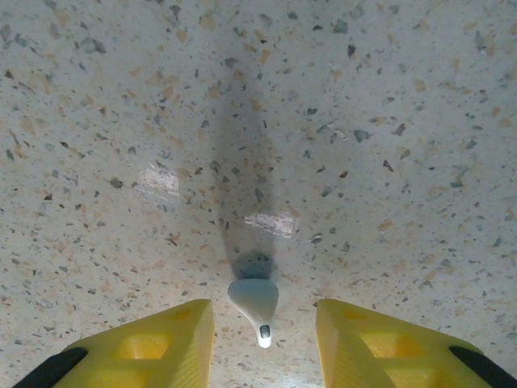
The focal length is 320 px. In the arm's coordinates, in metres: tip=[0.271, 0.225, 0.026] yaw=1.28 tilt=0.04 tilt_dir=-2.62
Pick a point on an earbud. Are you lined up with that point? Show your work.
Earbud: pixel (254, 301)
Going straight down, the gripper lands at: (264, 296)
Gap right in the image: about -0.003 m
Gap up in the image: about -0.001 m
Image right, in the arm's axes = (cos(yaw), sin(yaw)) = (cos(1.28), sin(1.28)) = (0.287, 0.958)
Image up, in the arm's axes = (-sin(yaw), cos(yaw)) = (-0.958, 0.287)
Move = gap right * image right + gap up * image up = -0.003 * (0.287, 0.958) + (-0.001) * (-0.958, 0.287) = (0.000, -0.003) m
Goal = tip + move = (0.271, 0.225) + (0.000, -0.003) = (0.271, 0.222) m
Length of the move = sqrt(0.000^2 + (-0.003)^2) = 0.003 m
Lined up (within 0.02 m)? 0.003 < 0.02, so yes
